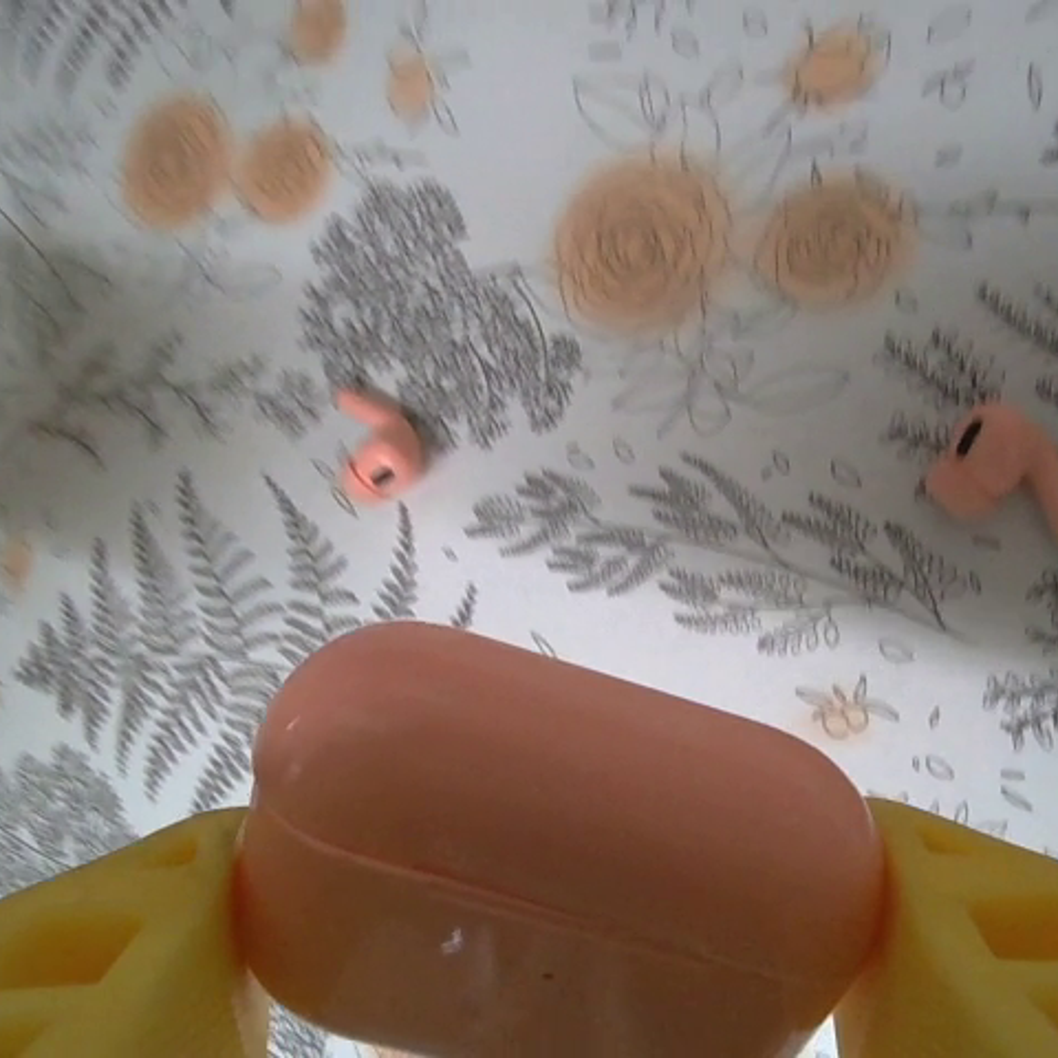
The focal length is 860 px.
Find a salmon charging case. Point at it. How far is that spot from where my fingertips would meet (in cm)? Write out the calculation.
Where the fingertips would meet: pixel (548, 856), depth ≈ 9.3 cm
Salmon charging case: pixel (510, 849), depth ≈ 6.9 cm
Ahead = object depth - fingertip depth = 6.9 - 9.3 = -2.4 cm
Right of the fingertips ≈ -0.3 cm
Down from the fingertips ≈ -1.0 cm
Straight-line distance = √(ahead² + right² + down²) = √((-2.4)² + (-0.3)² + (-1.0)²) = 2.6 cm
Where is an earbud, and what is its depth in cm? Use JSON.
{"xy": [999, 450], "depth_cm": 15.3}
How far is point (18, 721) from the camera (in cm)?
26.2
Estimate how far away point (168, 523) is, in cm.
24.4
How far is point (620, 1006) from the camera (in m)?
0.073
